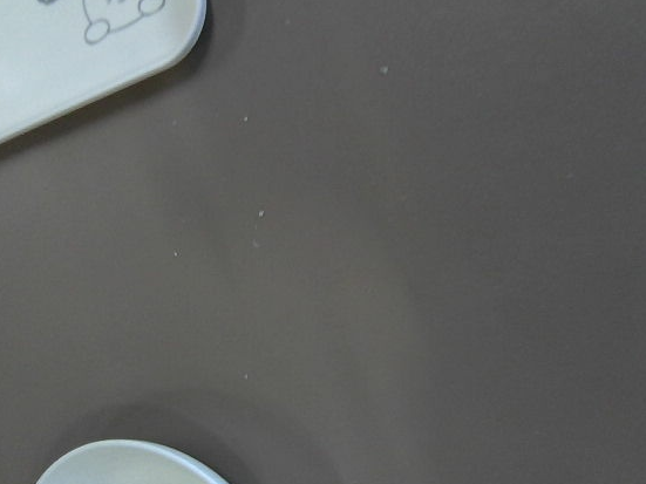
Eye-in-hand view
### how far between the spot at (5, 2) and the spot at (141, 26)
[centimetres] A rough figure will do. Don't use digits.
Ten centimetres

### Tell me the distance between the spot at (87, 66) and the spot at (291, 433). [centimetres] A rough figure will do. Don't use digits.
Twenty-three centimetres

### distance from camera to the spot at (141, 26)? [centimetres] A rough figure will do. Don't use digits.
Twenty-nine centimetres

